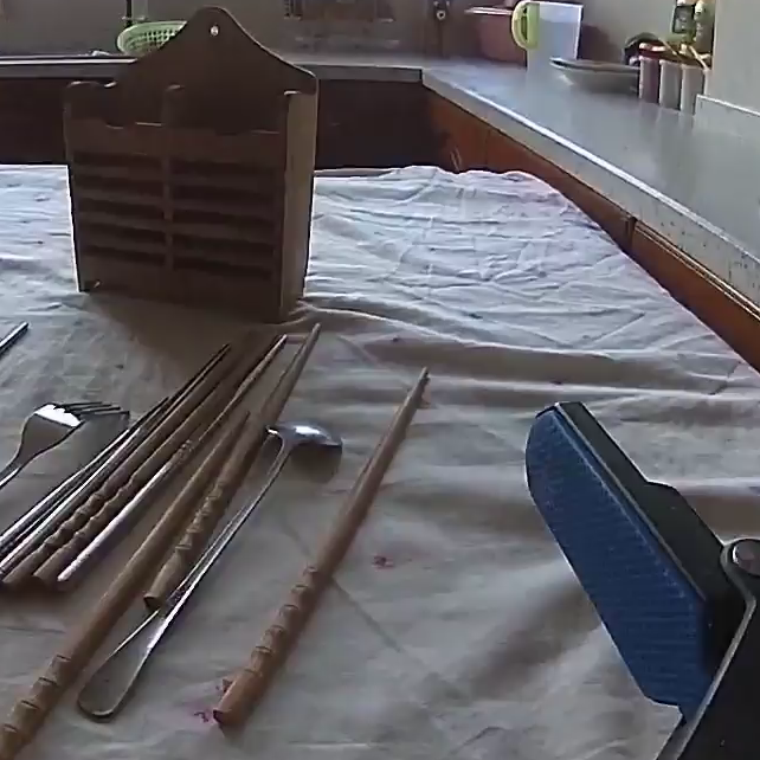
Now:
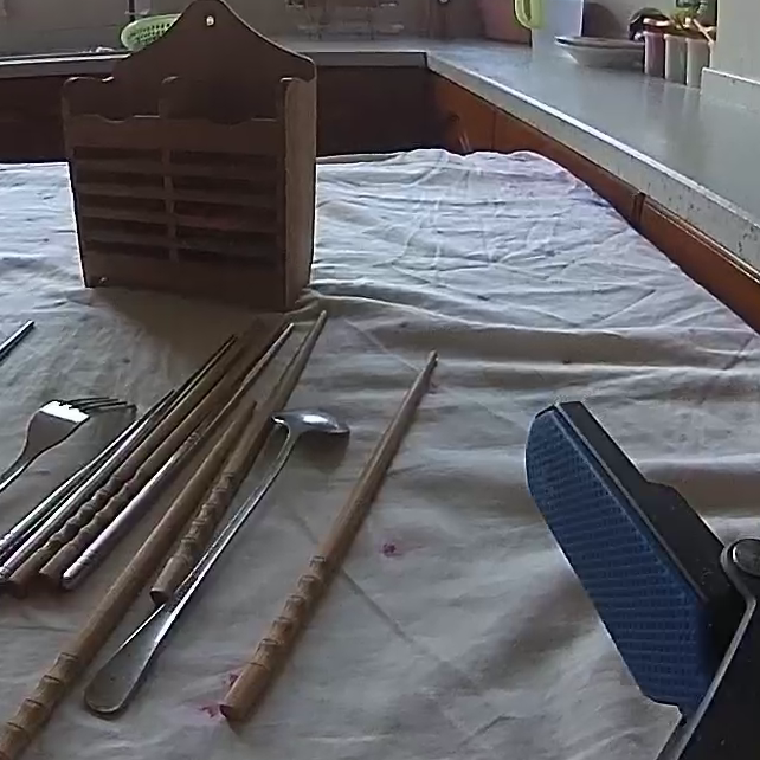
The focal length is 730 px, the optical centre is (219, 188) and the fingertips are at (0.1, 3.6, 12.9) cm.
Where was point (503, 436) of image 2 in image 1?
[495, 453]
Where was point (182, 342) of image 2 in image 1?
[177, 350]
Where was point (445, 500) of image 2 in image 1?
[437, 514]
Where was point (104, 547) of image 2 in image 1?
[98, 551]
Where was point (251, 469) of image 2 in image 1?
[244, 478]
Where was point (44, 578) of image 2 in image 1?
[38, 581]
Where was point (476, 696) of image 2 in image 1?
[465, 706]
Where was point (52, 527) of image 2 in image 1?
[46, 530]
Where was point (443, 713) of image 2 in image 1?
[433, 722]
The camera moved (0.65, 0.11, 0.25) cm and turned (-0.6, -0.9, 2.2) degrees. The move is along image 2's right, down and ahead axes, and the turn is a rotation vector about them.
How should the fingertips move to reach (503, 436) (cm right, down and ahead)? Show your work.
In image 1: (495, 453)
Lens distortion: too large to triangulate
Estimated depth ~ 28.6 cm
Right of the camera ~ 12.3 cm
Down from the camera ~ 10.8 cm
From the fingertips = (right, down, depth) - fingertips = (12.3, 10.8, 28.6) - (0.1, 3.6, 12.9) = (12.2, 7.2, 15.7) cm
Between the fingers? no
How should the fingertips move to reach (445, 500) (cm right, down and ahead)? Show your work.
In image 1: (437, 514)
Lens distortion: too large to triangulate
Estimated depth ~ 25.0 cm
Right of the camera ~ 8.6 cm
Down from the camera ~ 11.9 cm
From the fingertips = (right, down, depth) - fingertips = (8.6, 11.9, 25.0) - (0.1, 3.6, 12.9) = (8.5, 8.3, 12.1) cm
Between the fingers? no
